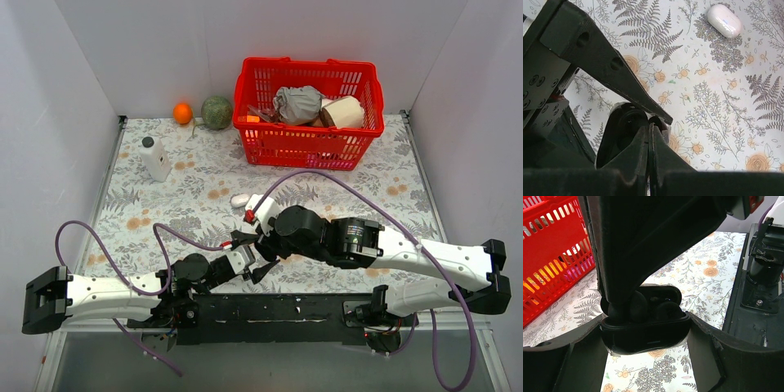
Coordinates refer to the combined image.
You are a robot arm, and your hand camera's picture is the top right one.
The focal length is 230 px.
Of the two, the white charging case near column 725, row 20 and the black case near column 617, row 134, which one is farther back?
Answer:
the white charging case
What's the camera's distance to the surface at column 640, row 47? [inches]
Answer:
15.4 inches
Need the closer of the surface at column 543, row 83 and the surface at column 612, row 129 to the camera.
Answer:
the surface at column 543, row 83
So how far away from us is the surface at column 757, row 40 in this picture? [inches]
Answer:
16.9 inches
